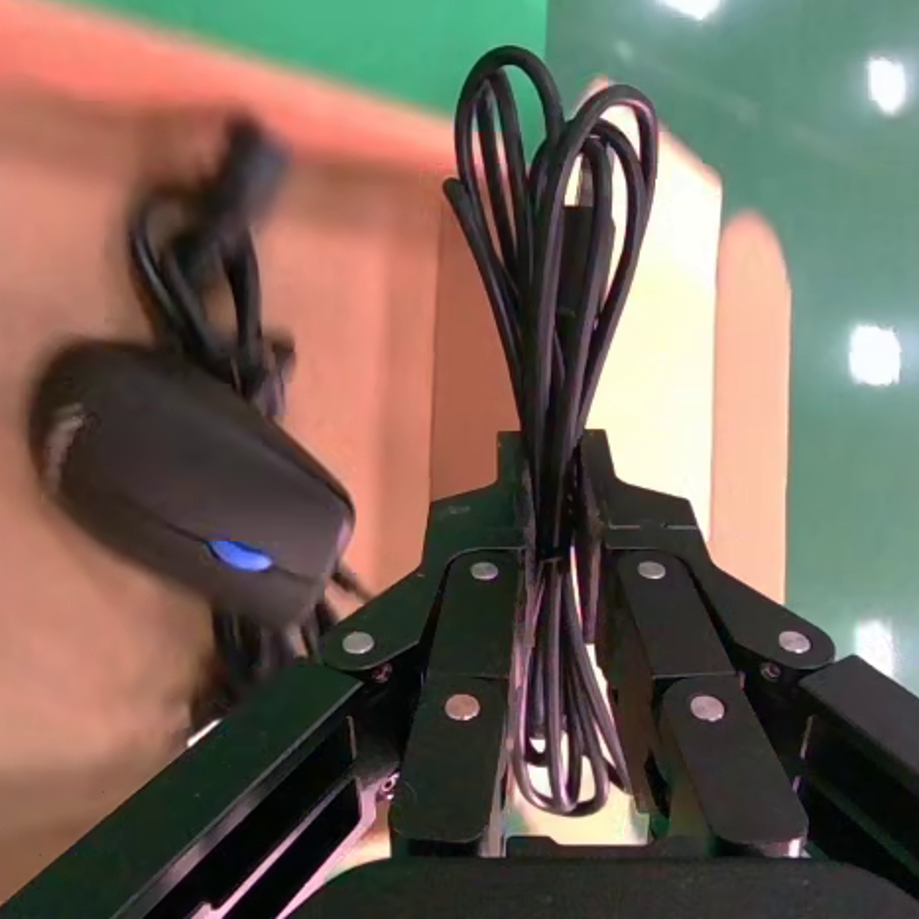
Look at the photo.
<question>Please report the distance between the lens and the mouse at (176, 475).
[A] 160 millimetres
[B] 252 millimetres
[C] 395 millimetres</question>
<answer>[B] 252 millimetres</answer>
<question>The length of the mouse at (176, 475) is what?
[A] 103 millimetres
[B] 182 millimetres</question>
<answer>[A] 103 millimetres</answer>
<question>Quick check: width of the mouse at (176, 475)?
[A] 31 millimetres
[B] 58 millimetres</question>
<answer>[B] 58 millimetres</answer>
